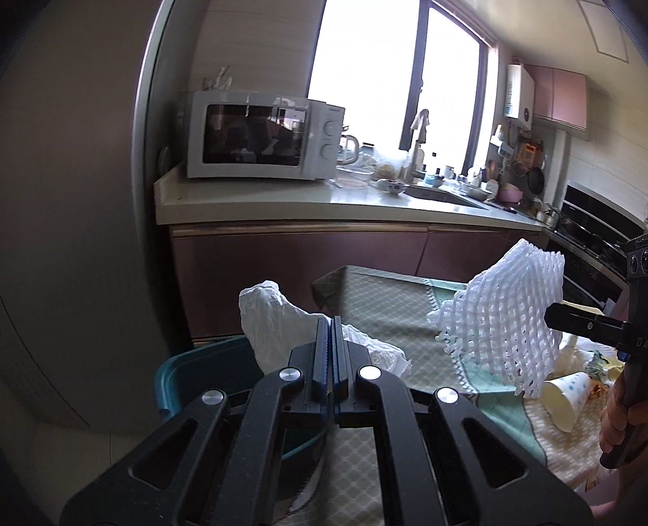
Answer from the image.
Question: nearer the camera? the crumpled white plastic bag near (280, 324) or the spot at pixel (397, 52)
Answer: crumpled white plastic bag near (280, 324)

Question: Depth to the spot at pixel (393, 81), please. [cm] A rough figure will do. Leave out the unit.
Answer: 112

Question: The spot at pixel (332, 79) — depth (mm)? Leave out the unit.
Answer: 1016

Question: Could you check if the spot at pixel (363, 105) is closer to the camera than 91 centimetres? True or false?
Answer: false

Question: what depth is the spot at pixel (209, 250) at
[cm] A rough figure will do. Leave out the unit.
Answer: 50

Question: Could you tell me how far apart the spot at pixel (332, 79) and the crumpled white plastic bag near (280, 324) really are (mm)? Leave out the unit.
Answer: 1288

